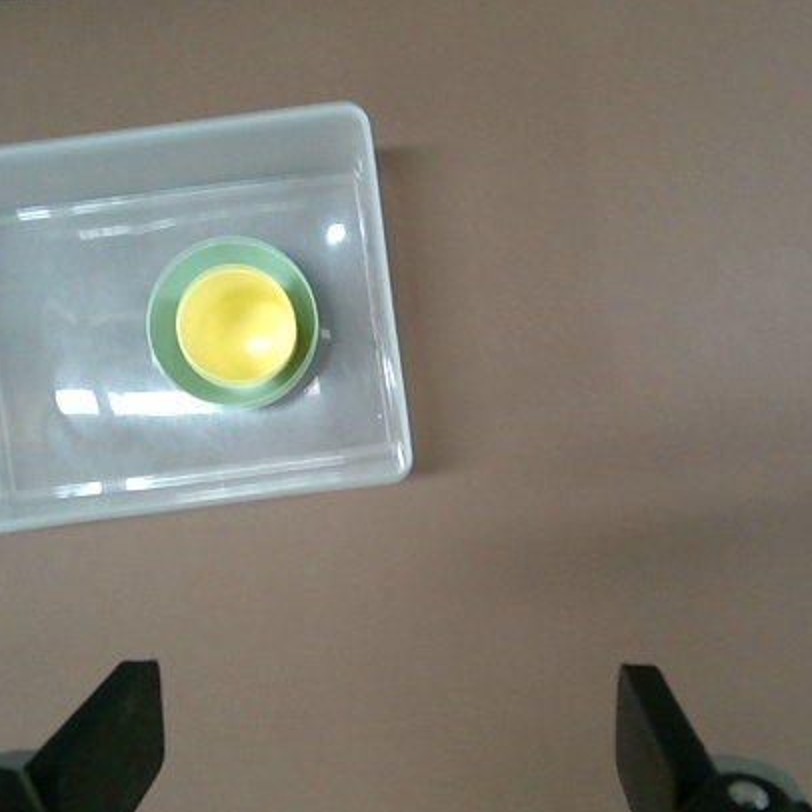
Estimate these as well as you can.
(1) Before approaching the bowl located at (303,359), how far must I move horizontally and vertically to be lined up?
1) right 8.8cm, then down 7.0cm
2) left 8.8cm, then down 7.0cm
3) left 8.8cm, then up 7.0cm
4) right 8.8cm, then up 7.0cm
Solution: 3
(2) Before approaching the cup, how far must I move horizontally and vertically to be lined up?
1) right 13.7cm, then down 9.7cm
2) right 13.7cm, then up 9.7cm
3) left 13.7cm, then up 9.7cm
4) left 13.7cm, then down 9.7cm
Solution: 3
(3) How far past the fingertips, in the pointing direction, is the bowl?
1) 40.5cm
2) 156.4cm
3) 79.6cm
Solution: 1
(4) How far does the hand need to go straight ahead to be even with the cup?
1) 19.1cm
2) 39.7cm
Solution: 2
